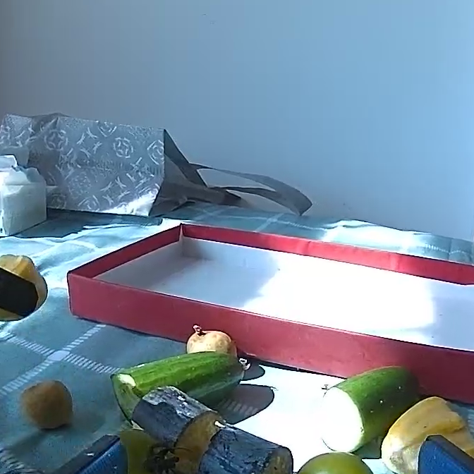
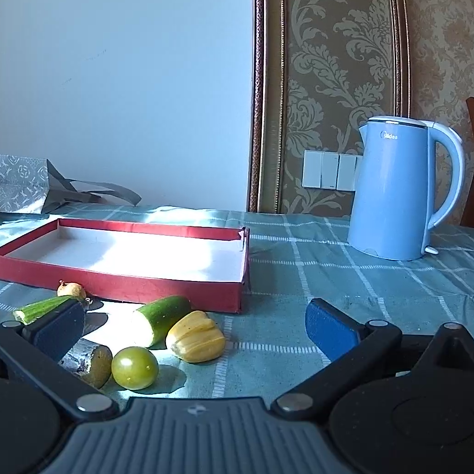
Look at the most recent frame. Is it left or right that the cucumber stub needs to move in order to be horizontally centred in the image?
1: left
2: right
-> 2
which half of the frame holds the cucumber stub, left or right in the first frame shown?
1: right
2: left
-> 1
